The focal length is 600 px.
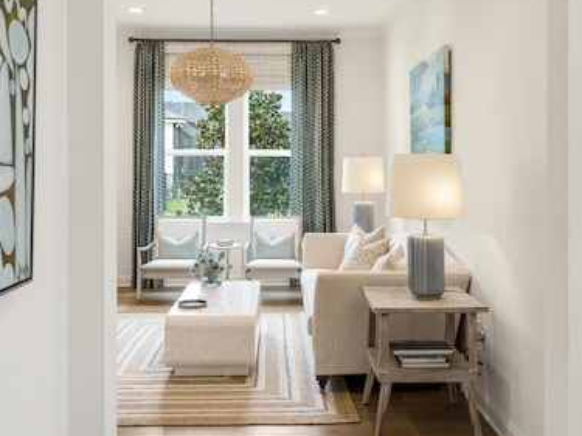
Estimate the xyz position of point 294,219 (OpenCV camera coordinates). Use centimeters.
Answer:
(4, 1, 662)

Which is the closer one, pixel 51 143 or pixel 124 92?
pixel 51 143

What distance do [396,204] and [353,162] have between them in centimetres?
261

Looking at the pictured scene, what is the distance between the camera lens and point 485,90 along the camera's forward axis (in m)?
3.34

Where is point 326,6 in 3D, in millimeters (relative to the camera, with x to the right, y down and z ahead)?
(336, -1979, 5546)

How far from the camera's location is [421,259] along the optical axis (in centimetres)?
314

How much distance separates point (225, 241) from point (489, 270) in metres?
3.54

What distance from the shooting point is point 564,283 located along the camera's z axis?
72.6 inches

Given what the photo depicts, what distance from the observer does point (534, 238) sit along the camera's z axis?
2724mm

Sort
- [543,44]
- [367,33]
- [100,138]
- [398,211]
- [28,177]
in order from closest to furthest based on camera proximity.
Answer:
[28,177]
[100,138]
[543,44]
[398,211]
[367,33]

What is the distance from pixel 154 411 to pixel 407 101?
337cm

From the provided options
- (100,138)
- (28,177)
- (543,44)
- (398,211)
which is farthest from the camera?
(398,211)

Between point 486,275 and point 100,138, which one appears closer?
point 100,138

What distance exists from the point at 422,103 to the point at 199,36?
310 centimetres

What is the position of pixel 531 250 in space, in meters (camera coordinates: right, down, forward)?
(1.10, 0.15, 2.76)

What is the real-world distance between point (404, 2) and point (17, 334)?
184 inches

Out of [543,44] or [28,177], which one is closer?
[28,177]

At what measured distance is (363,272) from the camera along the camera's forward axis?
3.53 metres

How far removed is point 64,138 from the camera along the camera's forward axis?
5.92ft

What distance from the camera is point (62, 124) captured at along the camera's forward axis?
5.88 ft

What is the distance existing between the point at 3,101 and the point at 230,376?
2.87 meters

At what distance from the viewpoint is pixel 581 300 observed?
1.83 metres

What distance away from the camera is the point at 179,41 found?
662cm
